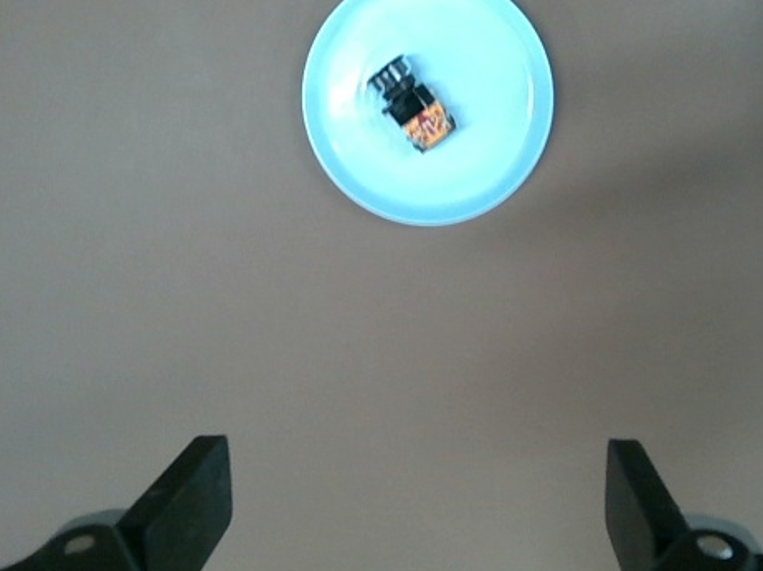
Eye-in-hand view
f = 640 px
Is the orange switch situated farther than 63 centimeters from the tips of the gripper's fingers, straight-line?
Answer: No
In the photo, does the blue plate located at (486, 47) sit to the right or to the left of the fingertips?
Answer: Right
Down or up in the image: which way moves the gripper away from the blue plate located at (486, 47)?
Answer: Down
